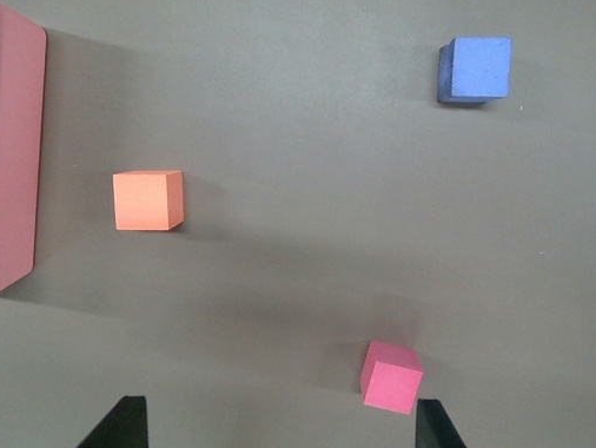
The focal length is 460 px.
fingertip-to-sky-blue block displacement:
Right 7.0 inches, then up 8.4 inches, then forward 12.6 inches
